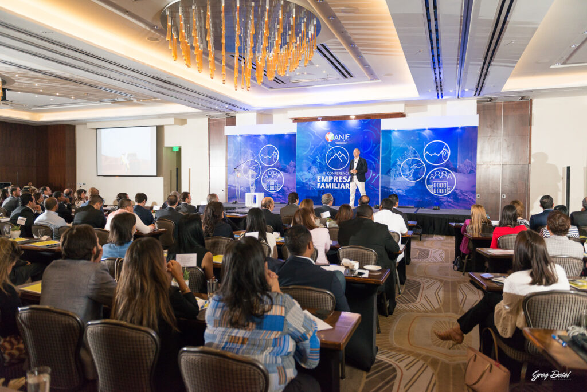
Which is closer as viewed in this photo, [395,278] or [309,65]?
[395,278]

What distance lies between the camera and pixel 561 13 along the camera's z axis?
241 inches

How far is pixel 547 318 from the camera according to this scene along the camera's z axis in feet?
8.02

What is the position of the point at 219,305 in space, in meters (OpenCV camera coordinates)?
(-0.34, 0.51, 1.85)

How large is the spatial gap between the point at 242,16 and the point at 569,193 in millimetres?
9712

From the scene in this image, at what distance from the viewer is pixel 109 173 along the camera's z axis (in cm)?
1731

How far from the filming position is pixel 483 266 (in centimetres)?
612

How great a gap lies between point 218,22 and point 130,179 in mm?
12507

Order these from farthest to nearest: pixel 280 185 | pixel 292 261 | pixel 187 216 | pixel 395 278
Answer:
pixel 280 185 → pixel 395 278 → pixel 187 216 → pixel 292 261

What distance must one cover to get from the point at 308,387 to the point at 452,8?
200 inches

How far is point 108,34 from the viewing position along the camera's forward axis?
24.2ft

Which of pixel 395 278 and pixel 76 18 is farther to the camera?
pixel 76 18

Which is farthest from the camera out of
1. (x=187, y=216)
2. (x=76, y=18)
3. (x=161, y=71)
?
(x=161, y=71)

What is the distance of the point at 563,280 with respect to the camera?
104 inches

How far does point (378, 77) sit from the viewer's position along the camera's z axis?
10.2 metres

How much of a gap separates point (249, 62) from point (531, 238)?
5.12 meters

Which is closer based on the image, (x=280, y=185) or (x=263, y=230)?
(x=263, y=230)

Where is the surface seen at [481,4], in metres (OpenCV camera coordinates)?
(2.42, -2.46, 5.13)

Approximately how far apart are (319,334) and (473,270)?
456 centimetres

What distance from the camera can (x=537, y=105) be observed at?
1105cm

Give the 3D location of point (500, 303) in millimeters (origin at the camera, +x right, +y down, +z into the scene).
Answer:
(1436, 747, 2766)

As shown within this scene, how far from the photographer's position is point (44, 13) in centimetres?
625

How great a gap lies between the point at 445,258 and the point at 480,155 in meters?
4.93
